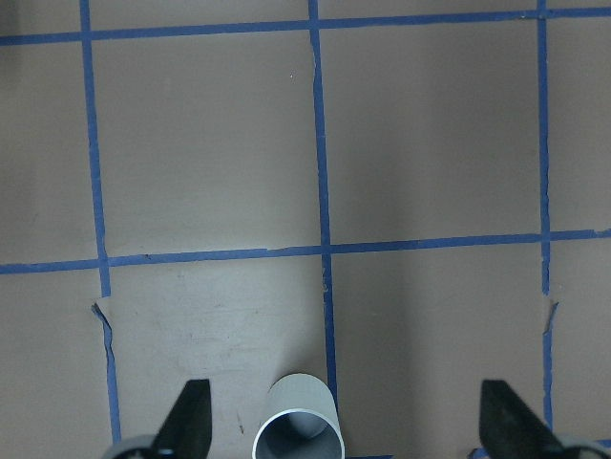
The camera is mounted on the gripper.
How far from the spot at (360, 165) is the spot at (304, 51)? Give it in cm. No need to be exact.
About 13 cm.
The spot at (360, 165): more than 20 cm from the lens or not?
Yes.
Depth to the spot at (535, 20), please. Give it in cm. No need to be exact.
About 47 cm.
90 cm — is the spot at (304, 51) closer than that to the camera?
Yes.
